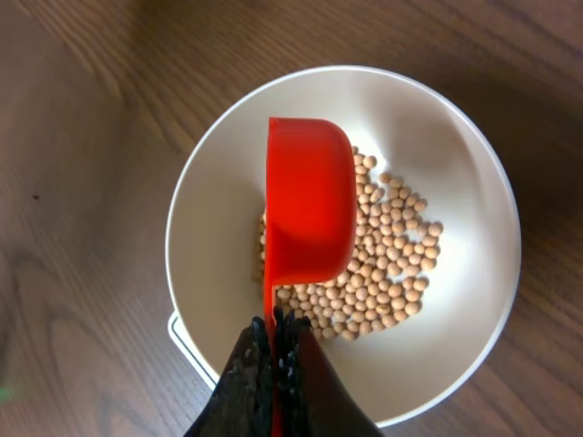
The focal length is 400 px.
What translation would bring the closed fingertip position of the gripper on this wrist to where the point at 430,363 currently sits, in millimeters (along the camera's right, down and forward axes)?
(68, 30, 85)

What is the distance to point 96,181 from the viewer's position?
0.383 metres

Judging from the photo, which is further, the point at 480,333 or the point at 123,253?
the point at 123,253

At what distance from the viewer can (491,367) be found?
241mm

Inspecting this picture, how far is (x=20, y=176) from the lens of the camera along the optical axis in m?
0.430

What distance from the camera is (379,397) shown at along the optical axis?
7.01 inches

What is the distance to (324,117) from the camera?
224 millimetres

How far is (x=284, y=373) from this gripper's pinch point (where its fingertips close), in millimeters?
24

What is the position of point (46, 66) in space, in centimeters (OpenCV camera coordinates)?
(-28.6, -17.8, 43.8)

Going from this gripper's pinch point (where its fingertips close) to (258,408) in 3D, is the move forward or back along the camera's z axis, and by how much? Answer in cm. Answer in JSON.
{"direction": "back", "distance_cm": 3.4}

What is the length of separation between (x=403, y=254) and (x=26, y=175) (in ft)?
1.384

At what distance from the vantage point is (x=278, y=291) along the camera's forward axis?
24.7 centimetres

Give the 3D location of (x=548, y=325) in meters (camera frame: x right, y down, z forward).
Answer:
(0.146, 0.061, 0.234)

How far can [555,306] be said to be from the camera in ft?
0.767

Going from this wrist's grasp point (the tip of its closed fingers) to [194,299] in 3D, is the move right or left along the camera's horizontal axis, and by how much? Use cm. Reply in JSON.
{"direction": "left", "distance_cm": 4.7}

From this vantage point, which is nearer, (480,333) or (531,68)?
(480,333)

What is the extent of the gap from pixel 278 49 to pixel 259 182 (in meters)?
0.137

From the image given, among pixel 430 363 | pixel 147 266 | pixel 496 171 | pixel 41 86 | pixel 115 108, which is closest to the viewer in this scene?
pixel 496 171

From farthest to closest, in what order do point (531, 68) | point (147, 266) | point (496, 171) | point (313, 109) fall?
point (147, 266), point (531, 68), point (313, 109), point (496, 171)

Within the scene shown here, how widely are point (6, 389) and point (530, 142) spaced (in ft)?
1.711

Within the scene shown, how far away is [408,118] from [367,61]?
12.0cm

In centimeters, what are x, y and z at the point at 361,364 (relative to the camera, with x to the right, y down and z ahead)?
(3.7, 7.8, 21.3)

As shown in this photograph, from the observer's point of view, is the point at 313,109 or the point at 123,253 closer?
the point at 313,109

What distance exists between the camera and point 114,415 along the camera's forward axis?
0.337 m

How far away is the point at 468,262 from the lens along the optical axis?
197 mm

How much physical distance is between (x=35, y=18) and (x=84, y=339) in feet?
1.286

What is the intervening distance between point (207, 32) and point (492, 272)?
12.32 inches
